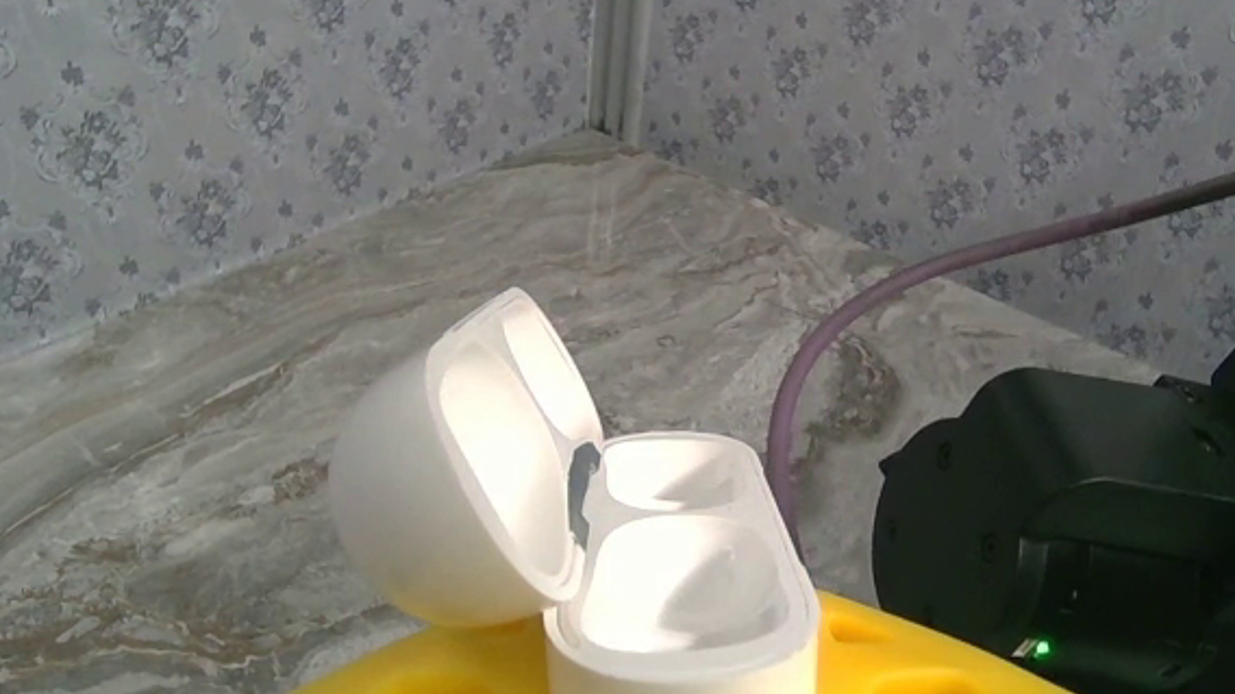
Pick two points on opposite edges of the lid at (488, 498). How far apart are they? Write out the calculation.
Real span ≈ 2.0 cm
Edges: (400, 366), (557, 601)
Span in pixels = sqrt((557 - 400)^2 + (601 - 366)^2) = 283 px
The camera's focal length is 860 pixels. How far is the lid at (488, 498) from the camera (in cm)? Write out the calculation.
Depth = focal length * real span / span in pixels = 860 * 2.0 / 283 = 6.1 cm
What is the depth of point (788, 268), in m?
0.681
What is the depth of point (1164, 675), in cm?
19.2
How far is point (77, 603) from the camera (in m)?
0.374
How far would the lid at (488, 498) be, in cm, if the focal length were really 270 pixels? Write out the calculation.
Depth = focal length * real span / span in pixels = 270 * 2.0 / 283 = 1.9 cm
